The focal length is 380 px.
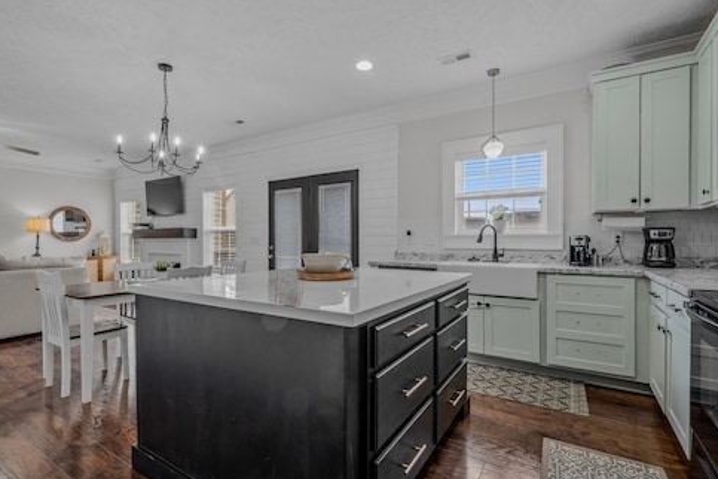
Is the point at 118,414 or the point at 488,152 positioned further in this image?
the point at 488,152

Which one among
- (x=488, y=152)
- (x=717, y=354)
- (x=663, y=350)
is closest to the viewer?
(x=717, y=354)

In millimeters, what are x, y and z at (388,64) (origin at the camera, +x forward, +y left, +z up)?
(3440, -271, 1615)

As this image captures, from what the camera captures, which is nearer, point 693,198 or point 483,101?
point 693,198

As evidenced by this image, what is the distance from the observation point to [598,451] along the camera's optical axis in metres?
2.11

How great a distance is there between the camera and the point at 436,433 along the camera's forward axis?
1.93 m

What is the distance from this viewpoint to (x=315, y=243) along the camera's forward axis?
5.27m

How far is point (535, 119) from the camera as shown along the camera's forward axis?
368 cm

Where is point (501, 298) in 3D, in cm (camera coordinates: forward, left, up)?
(324, -121, -49)

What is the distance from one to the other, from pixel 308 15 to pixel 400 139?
2.08 metres

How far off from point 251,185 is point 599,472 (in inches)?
213

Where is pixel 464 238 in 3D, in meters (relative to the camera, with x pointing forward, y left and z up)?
(4.07, -1.13, 0.02)

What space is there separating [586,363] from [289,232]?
156 inches

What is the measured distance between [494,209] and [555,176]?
2.04 ft

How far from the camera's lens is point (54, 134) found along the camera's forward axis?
18.1 feet

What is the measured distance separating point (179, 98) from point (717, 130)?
475 centimetres

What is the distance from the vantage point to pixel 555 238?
360cm

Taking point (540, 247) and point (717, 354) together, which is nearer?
point (717, 354)

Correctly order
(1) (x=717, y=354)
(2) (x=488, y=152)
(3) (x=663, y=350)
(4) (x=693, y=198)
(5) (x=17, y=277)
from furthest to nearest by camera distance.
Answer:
(5) (x=17, y=277) > (2) (x=488, y=152) > (4) (x=693, y=198) > (3) (x=663, y=350) > (1) (x=717, y=354)

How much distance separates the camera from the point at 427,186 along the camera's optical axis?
4.30m

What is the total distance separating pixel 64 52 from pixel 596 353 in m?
4.90

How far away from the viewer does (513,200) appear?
384 cm

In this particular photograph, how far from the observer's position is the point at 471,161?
4.05 metres
